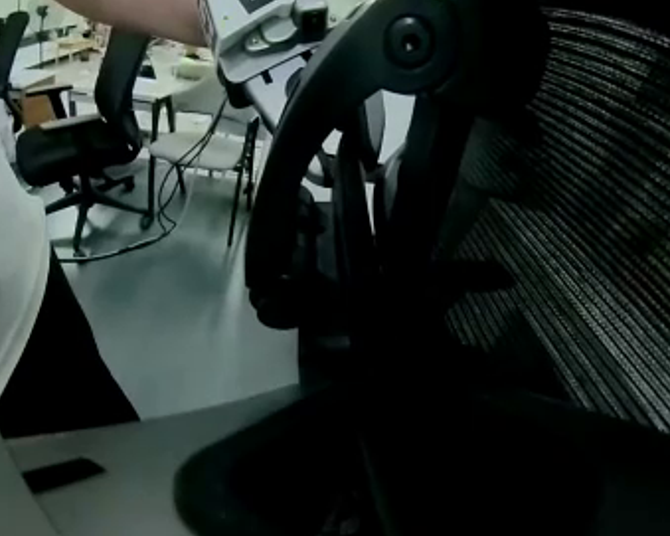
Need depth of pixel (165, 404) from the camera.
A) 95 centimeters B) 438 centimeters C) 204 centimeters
A)
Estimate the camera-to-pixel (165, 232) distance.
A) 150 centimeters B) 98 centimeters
A)
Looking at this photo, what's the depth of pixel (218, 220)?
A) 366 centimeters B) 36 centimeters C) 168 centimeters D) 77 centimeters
C)
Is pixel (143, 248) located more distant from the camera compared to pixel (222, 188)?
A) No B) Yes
A)
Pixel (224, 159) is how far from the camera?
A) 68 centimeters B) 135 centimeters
B)
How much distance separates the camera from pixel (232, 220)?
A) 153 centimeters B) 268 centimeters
A)
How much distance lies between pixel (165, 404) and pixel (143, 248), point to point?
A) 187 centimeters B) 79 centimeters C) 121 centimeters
B)
